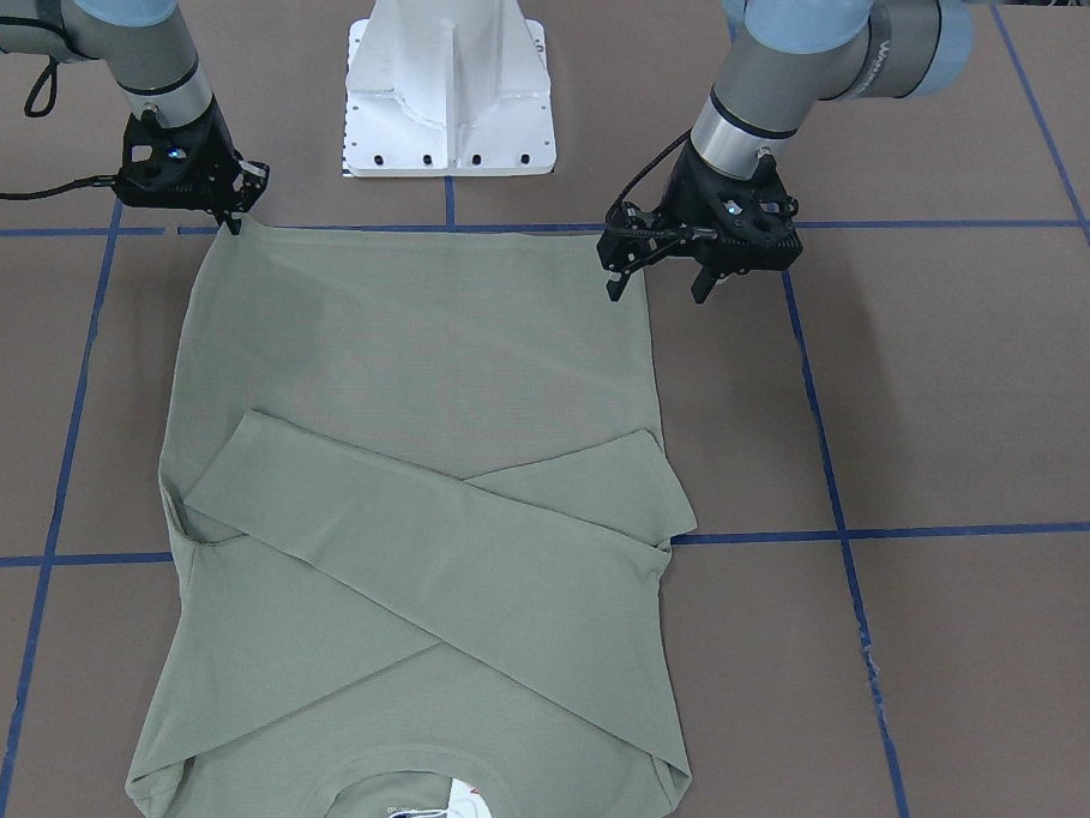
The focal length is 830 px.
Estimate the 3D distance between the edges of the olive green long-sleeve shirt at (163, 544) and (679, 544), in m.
0.510
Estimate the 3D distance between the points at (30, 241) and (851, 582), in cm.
99.2
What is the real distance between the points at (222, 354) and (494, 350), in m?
0.300
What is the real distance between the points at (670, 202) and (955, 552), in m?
0.486
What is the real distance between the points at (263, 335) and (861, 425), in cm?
67.4
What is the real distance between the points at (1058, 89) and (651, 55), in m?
0.565
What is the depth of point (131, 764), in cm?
73.3
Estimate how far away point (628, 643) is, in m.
0.791
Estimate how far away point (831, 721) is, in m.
0.781
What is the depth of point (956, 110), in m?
1.126
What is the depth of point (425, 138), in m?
1.039
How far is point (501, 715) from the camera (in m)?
0.770
